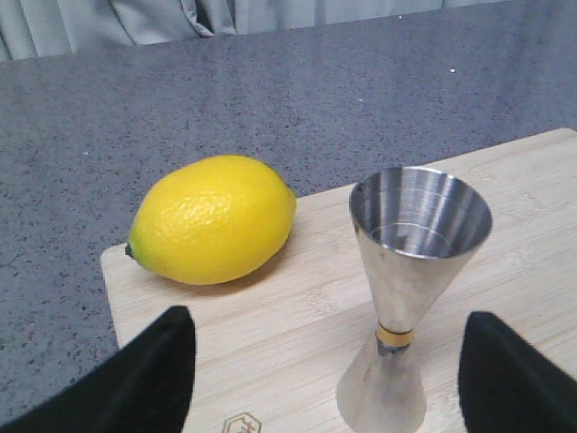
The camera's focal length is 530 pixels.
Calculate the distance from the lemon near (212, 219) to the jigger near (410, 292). The distance separating the lemon near (212, 219) and the jigger near (410, 292) is roughly 12.1cm.
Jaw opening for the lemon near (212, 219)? The lemon near (212, 219) has a width of 7.6cm.
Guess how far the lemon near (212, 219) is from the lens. The camera is separated from the lemon near (212, 219) by 25.8cm.
